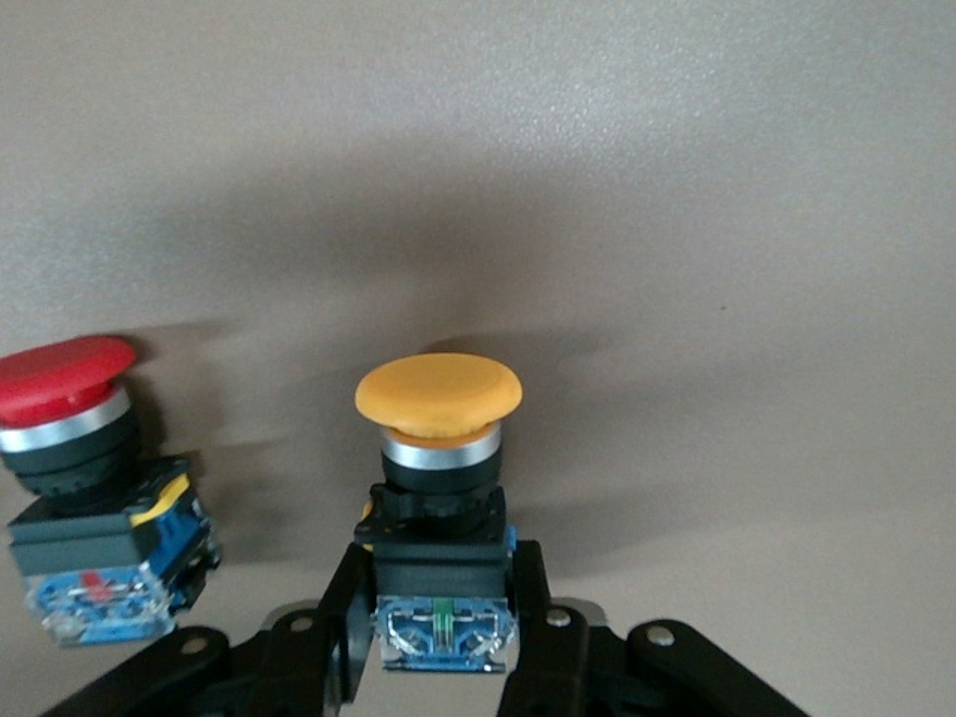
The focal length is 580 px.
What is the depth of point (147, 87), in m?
0.138
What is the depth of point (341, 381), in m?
0.162
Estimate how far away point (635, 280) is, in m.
0.153
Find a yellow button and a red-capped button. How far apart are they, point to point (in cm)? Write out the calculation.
Yellow button: at (426, 395), depth: about 13.0 cm
Red-capped button: at (51, 381), depth: about 13.5 cm
Gap across the image: about 8.9 cm
Depth gap = 13.5 - 13.0 = 0.5 cm
Distance = sqrt(gap across the image^2 + depth gap^2) = sqrt(8.9^2 + 0.5^2) = 8.9 cm
